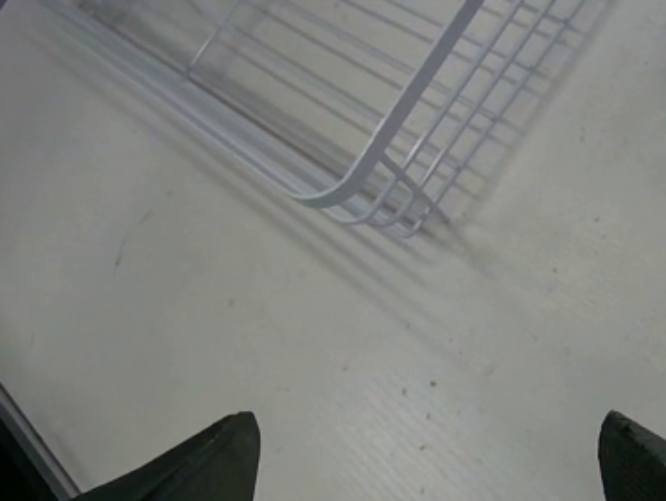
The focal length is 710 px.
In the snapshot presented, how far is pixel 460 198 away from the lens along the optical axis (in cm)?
36.2

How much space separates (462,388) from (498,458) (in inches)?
1.48

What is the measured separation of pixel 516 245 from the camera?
34.0 cm

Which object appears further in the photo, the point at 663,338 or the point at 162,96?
the point at 162,96

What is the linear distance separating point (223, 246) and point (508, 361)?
7.35 inches

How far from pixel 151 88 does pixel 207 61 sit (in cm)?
3.9

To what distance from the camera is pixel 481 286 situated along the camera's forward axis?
0.342m

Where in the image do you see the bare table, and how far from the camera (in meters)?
(435, 340), 0.345 meters

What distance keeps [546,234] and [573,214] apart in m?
0.016

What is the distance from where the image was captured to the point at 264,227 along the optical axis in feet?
1.369

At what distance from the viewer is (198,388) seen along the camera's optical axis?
40.6 cm

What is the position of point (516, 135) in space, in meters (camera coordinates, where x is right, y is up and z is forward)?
(0.093, 0.058, 0.357)

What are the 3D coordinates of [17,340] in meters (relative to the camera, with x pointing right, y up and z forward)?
(-0.205, -0.060, 0.488)

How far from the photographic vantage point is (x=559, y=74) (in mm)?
356

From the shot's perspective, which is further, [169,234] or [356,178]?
[169,234]

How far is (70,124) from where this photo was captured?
0.525 meters

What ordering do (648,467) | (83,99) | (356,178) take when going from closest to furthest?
(648,467)
(356,178)
(83,99)

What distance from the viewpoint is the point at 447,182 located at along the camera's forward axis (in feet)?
1.194
